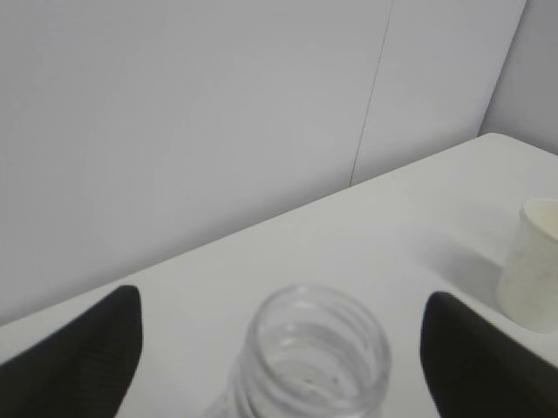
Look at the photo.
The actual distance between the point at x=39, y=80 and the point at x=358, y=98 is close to 32.7 cm.
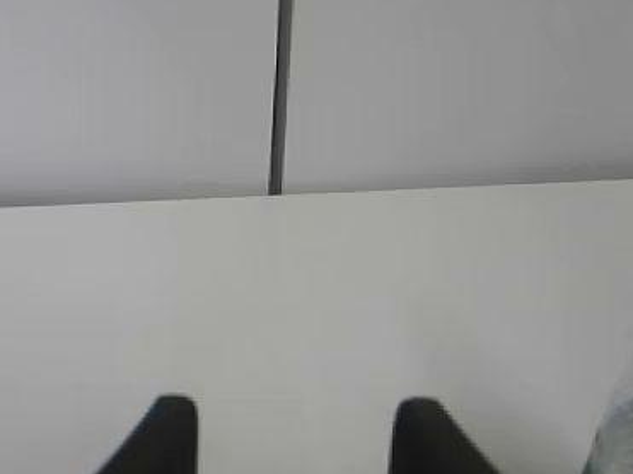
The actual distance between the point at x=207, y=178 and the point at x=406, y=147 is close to 12.8 cm.
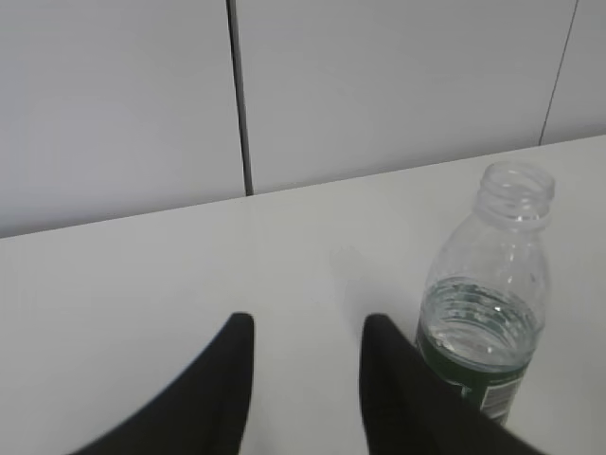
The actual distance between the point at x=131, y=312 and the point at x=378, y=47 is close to 34.7 cm.
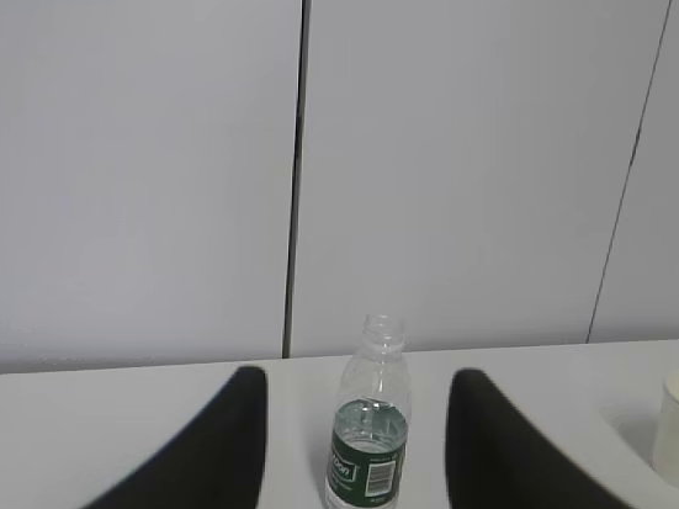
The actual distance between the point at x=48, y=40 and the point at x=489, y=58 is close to 41.0 cm.
